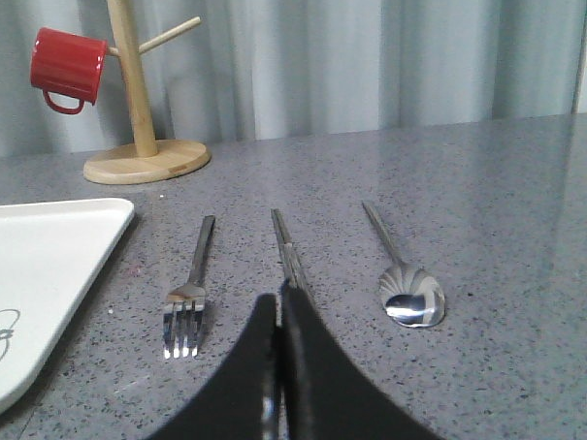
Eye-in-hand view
What lateral correction lines the TCP up with the tray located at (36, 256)? (in metres) Roughly is fine.
Left 0.19 m.

How far is it, along the gripper's heading, from the fingertips to the tray? (in metres) Roughly is fine.
0.24 m.

In gripper-forward terms, how far away is the fork located at (184, 306) from the tips? (in metres) Roughly is fine.
0.15 m.

Would a 0.3 m advance of the TCP along its approach vector fall short of the spoon? Write 1 for yes and 0 for no.
0

The gripper must shift which way to line up with the fork located at (184, 306), left or right?
Left.

What's the sideways correction so the jaws line up with the spoon? (in metres) Roughly is fine.
Right 0.08 m.

